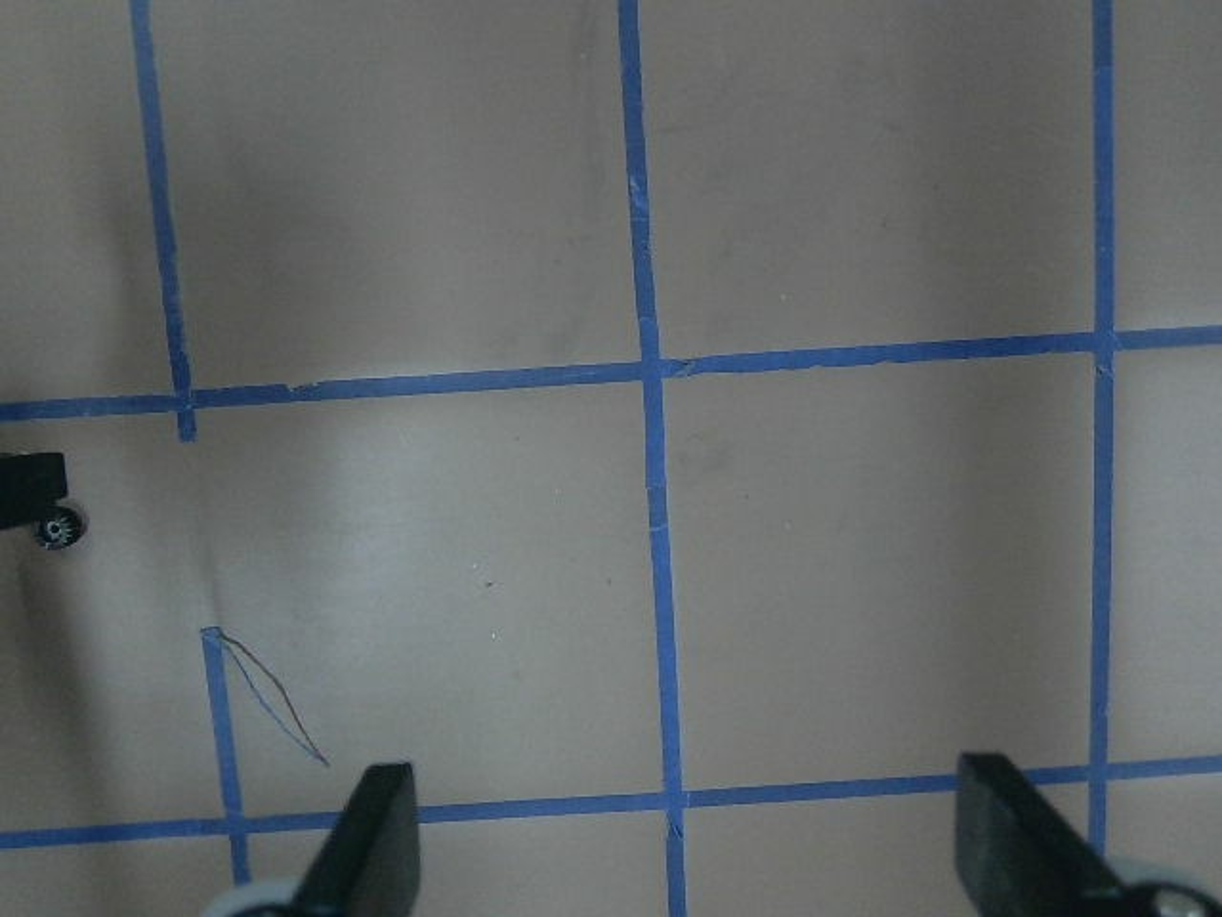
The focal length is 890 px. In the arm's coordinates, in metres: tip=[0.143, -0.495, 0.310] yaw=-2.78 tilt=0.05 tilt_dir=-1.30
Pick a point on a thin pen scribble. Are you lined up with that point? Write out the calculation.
Thin pen scribble: pixel (279, 690)
Going straight down, the gripper lands at: (637, 527)
Error right in the picture: about -0.197 m
Error up in the picture: about -0.087 m
Picture right, in the arm's axes = (cos(yaw), sin(yaw)) = (cos(-2.78), sin(-2.78)) = (-0.935, -0.354)
Picture up, in the arm's axes = (-sin(yaw), cos(yaw)) = (0.354, -0.935)
Move = error right * picture right + error up * picture up = -0.197 * (-0.935, -0.354) + (-0.087) * (0.354, -0.935) = (0.153, 0.151) m
New position = tip + move = (0.143, -0.495) + (0.153, 0.151) = (0.296, -0.344) m
Distance to move = sqrt(0.153^2 + 0.151^2) = 0.215 m
Lined up (within 0.02 m)? 0.215 >= 0.02, so no
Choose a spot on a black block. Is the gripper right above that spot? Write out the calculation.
Black block: pixel (25, 478)
Going straight down, the gripper lands at: (637, 527)
Error right in the picture: about -0.247 m
Error up in the picture: about 0.042 m
Picture right, in the arm's axes = (cos(yaw), sin(yaw)) = (cos(-2.78), sin(-2.78)) = (-0.935, -0.354)
Picture up, in the arm's axes = (-sin(yaw), cos(yaw)) = (0.354, -0.935)
Move = error right * picture right + error up * picture up = -0.247 * (-0.935, -0.354) + 0.042 * (0.354, -0.935) = (0.246, 0.048) m
New position = tip + move = (0.143, -0.495) + (0.246, 0.048) = (0.389, -0.447) m
Distance to move = sqrt(0.246^2 + 0.048^2) = 0.251 m
Lined up (within 0.02 m)? 0.251 >= 0.02, so no
